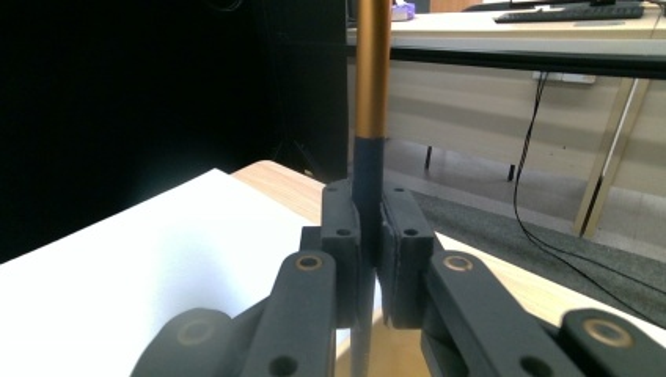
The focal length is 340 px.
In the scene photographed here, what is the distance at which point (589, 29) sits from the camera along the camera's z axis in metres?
0.940

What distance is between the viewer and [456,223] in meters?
1.415

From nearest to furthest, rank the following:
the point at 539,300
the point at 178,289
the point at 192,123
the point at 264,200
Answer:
the point at 539,300 → the point at 178,289 → the point at 264,200 → the point at 192,123

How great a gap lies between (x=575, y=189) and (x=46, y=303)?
5.870 feet

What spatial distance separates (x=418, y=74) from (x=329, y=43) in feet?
1.398

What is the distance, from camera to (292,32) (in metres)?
1.155

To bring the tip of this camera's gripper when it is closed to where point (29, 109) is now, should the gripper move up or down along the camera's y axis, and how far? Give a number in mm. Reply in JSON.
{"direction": "up", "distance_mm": 173}

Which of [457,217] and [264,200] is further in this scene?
[457,217]

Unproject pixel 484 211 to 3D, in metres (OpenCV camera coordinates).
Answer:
(0.655, 0.098, 1.453)

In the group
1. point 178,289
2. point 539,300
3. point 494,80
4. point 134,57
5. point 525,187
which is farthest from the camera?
point 525,187

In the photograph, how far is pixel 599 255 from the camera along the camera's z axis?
1.180 metres

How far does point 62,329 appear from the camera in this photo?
1.088ft

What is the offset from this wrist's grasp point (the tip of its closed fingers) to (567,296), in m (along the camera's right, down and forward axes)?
(0.220, 0.096, 0.215)

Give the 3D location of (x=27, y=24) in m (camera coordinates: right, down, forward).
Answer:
(-0.616, -0.333, 0.687)

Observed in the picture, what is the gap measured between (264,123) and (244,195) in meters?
0.752

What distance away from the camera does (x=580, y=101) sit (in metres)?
1.056

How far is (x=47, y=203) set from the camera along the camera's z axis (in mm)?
748

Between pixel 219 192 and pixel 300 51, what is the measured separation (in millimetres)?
788

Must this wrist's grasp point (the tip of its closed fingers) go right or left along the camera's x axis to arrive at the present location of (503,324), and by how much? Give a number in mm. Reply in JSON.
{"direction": "right", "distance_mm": 18}

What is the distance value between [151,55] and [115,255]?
2.109 ft

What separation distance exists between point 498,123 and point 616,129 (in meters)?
0.343

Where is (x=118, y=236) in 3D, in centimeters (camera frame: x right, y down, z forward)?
(-28.7, 6.5, 45.6)

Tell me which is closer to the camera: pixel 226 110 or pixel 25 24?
pixel 25 24

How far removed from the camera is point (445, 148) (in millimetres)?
1462

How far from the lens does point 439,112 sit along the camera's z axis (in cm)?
140.7

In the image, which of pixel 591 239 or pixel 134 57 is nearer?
pixel 134 57

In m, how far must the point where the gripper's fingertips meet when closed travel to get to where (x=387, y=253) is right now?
0.030
